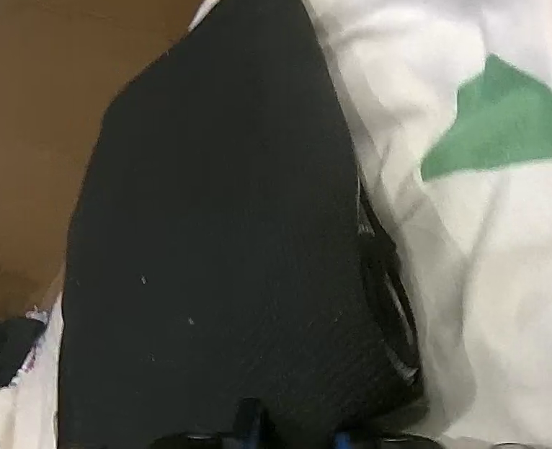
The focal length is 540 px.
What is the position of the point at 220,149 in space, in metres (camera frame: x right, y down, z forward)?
(-0.020, -0.027, 0.191)

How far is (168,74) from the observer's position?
9.92 inches

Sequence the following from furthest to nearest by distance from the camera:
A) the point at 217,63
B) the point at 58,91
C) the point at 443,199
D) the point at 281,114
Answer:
the point at 58,91 → the point at 217,63 → the point at 281,114 → the point at 443,199

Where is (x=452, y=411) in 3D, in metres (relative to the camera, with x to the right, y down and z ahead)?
(0.046, 0.048, 0.128)

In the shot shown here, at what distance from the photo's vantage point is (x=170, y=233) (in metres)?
0.199

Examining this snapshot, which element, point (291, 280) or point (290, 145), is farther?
point (290, 145)

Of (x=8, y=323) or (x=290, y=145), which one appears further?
(x=8, y=323)

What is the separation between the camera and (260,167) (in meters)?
0.171

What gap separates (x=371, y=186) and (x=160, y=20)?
13.63 inches

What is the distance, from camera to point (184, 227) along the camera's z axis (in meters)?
0.191

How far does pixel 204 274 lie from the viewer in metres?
0.172

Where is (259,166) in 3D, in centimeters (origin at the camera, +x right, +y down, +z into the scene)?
(-0.5, -1.9, 17.2)

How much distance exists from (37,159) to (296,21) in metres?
0.474

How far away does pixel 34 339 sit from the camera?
735 millimetres

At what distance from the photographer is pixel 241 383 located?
0.469 feet

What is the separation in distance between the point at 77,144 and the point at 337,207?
0.504 metres

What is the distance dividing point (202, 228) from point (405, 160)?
0.072 m

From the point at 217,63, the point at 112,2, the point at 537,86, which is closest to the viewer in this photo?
the point at 537,86

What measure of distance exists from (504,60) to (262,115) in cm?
8.3

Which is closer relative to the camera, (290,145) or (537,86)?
(537,86)

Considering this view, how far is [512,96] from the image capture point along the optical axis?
14.1cm

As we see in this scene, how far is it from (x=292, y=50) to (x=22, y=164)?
49.5cm

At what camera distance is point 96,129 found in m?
0.558
